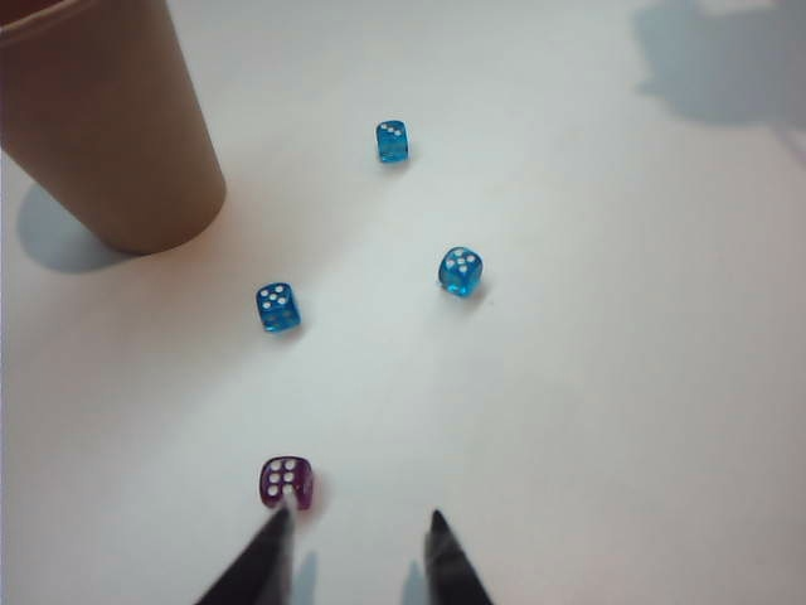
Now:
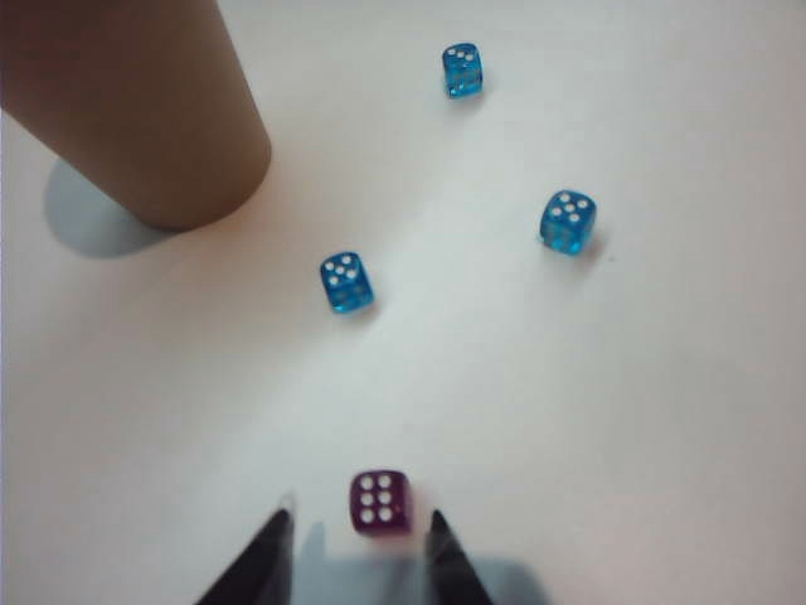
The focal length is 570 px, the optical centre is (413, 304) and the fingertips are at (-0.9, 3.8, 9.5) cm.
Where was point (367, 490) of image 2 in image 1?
[275, 471]
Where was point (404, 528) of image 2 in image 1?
[302, 503]
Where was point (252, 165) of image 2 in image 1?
[207, 204]
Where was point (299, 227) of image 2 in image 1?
[243, 258]
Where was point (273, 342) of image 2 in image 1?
[213, 353]
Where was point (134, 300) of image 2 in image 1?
[94, 311]
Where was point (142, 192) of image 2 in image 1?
[110, 220]
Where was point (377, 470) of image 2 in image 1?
[285, 456]
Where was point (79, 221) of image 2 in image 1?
[49, 239]
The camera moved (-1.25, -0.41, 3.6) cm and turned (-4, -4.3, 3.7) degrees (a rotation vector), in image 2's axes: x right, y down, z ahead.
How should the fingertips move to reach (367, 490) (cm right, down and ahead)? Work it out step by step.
Same point in image 1: (275, 471)
Lens distortion: small
Corrected for the turn = (275, 471) rotated by (4, 4.3, -3.7) degrees = (331, 433)
Disparity in y = 433 − 490 = -57 px
Pixels from centre = 433 − 304 = 129 px
Depth = (focal length × move down − pixels from centre × move ahead) / disparity = (570 × (-0.41) − 129 × 3.6) / (-57) = (-233.7 − 464.4) / (-57) = -698.1 / (-57) = 12.2 cm
Right of the camera = (x − centre x) × depth / focal length = (367 − 413) × 12.2 / 570 = -1.0 cm
Down from the camera = (y − centre y) × depth / focal length = (490 − 304) × 12.2 / 570 = 4.0 cm
From the fingertips = (right, down, depth) − fingertips = (-1.0, 4.0, 12.2) − (-0.9, 3.8, 9.5) = (-0.1, 0.2, 2.7) cm
Would closing now pinch that exact spot? no
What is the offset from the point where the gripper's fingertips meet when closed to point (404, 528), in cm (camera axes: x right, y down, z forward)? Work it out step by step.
Same point in image 1: (302, 503)
Lens distortion: small
Corrected for the turn = (302, 503) rotated by (4, 4.3, -3.7) degrees = (359, 463)
Disparity in y = 463 − 528 = -65 px
Pixels from centre = 463 − 304 = 159 px
Depth = (focal length × move down − pixels from centre × move ahead) / disparity = (570 × (-0.41) − 159 × 3.6) / (-65) = (-233.7 − 572.4) / (-65) = -806.1 / (-65) = 12.4 cm
Right of the camera = (x − centre x) × depth / focal length = (404 − 413) × 12.4 / 570 = -0.2 cm
Down from the camera = (y − centre y) × depth / focal length = (528 − 304) × 12.4 / 570 = 4.9 cm
From the fingertips = (right, down, depth) − fingertips = (-0.2, 4.9, 12.4) − (-0.9, 3.8, 9.5) = (0.7, 1.1, 2.9) cm
Would closing now pinch that exact spot? no
